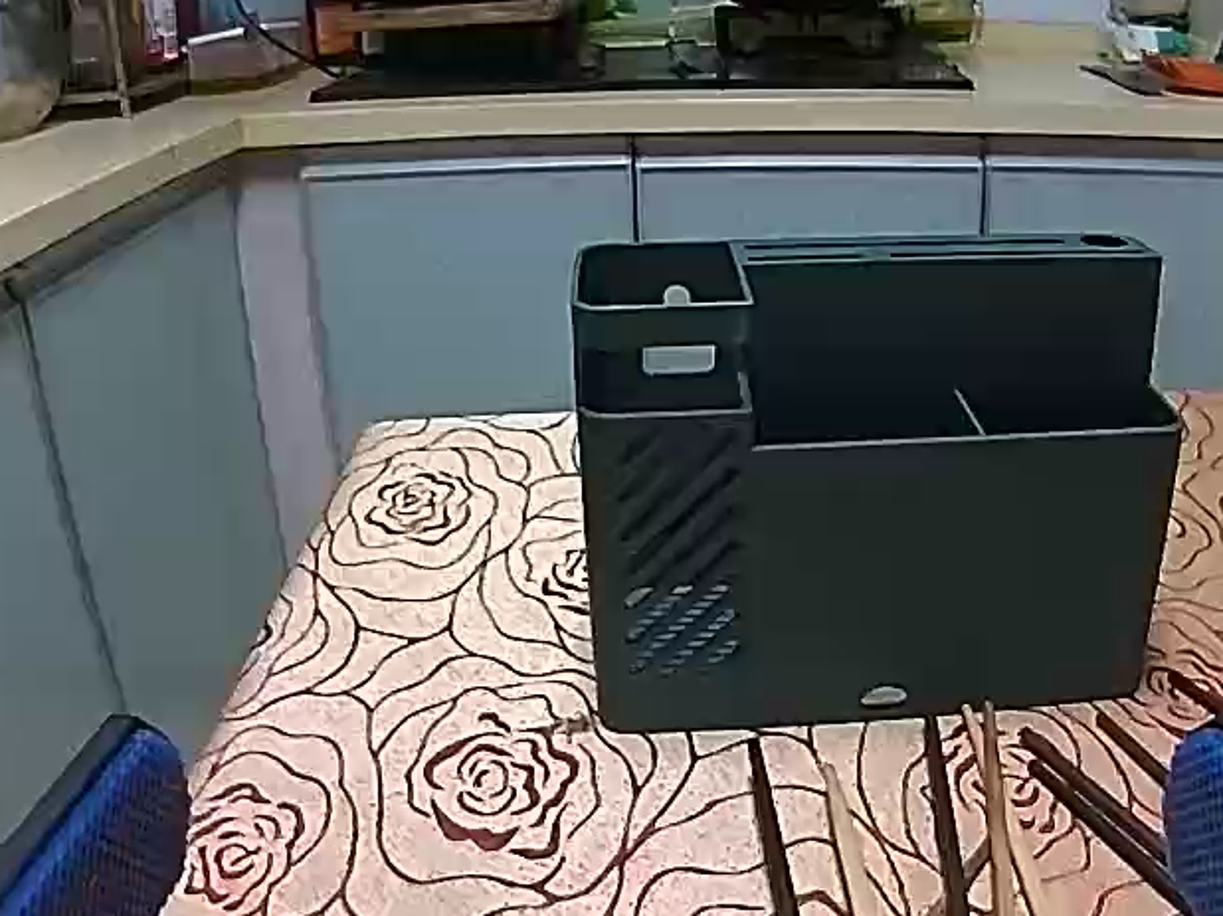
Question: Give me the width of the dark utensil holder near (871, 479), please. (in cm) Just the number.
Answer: 20.4

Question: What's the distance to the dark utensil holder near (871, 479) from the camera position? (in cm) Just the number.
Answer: 39.8

